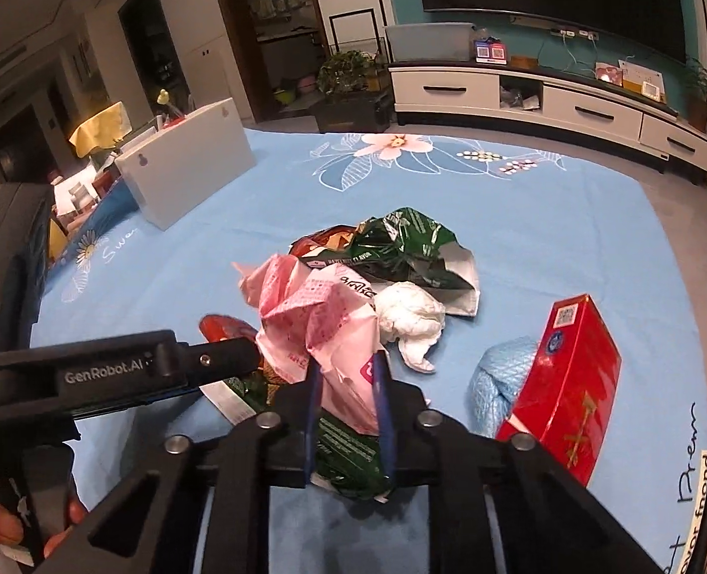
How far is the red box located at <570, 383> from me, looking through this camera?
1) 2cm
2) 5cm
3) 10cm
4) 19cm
3
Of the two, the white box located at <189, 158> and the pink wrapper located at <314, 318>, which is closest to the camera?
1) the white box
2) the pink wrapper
2
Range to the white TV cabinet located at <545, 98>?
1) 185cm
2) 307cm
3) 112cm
3
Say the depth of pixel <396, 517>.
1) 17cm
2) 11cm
2
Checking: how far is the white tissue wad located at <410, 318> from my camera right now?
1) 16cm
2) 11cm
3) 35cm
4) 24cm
1
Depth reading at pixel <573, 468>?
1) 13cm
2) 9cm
2
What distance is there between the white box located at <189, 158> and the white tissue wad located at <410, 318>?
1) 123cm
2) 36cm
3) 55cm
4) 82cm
2
